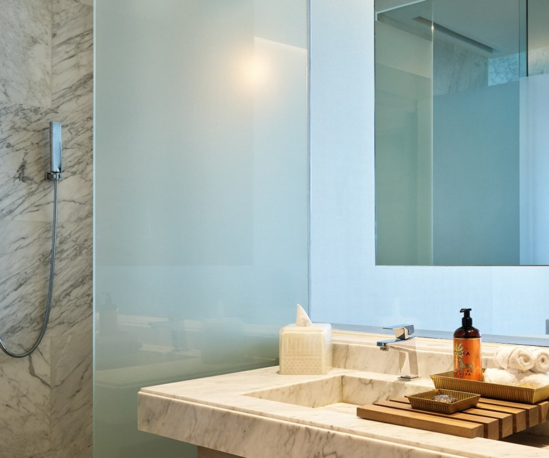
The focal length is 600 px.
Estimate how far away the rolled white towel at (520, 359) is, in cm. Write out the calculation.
Endpoints: (508, 360), (534, 360)
Actual size ~ 5.4 cm
Apparent size = 534 - 508 = 26 px
Distance from the camera = focal length * actual size / apparent size = 600 * 5.4 / 26 = 124.6 cm
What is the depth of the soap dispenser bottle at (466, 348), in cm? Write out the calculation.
Endpoints: (467, 308), (469, 380)
Actual size ~ 15.7 cm
Apparent size = sqrt((469 - 467)**2 + (380 - 308)**2) = 72 px
Distance from the camera = focal length * actual size / apparent size = 600 * 15.7 / 72 = 130.8 cm
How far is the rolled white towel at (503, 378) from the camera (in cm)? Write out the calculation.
Endpoints: (483, 374), (518, 378)
Actual size ~ 7.3 cm
Apparent size = sqrt((518 - 483)**2 + (378 - 374)**2) = 35 px
Distance from the camera = focal length * actual size / apparent size = 600 * 7.3 / 35 = 125.1 cm
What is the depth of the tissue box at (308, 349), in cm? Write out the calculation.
Endpoints: (279, 349), (332, 350)
Actual size ~ 14.5 cm
Apparent size = sqrt((332 - 279)**2 + (350 - 349)**2) = 53 px
Distance from the camera = focal length * actual size / apparent size = 600 * 14.5 / 53 = 164.2 cm
